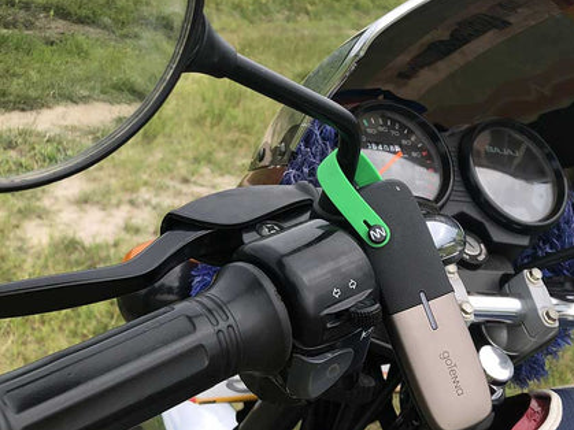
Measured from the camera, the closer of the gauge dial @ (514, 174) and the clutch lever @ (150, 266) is the clutch lever.
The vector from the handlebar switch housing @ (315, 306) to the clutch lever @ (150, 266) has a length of 63 millimetres.
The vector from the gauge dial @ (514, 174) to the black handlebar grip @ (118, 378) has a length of 397 millimetres.
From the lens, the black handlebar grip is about 364 millimetres away.
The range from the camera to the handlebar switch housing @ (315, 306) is 406 millimetres.
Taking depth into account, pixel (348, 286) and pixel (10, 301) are 122 millimetres apart.
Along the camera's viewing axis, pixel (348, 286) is 415 millimetres out.
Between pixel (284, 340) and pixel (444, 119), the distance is 327 millimetres.
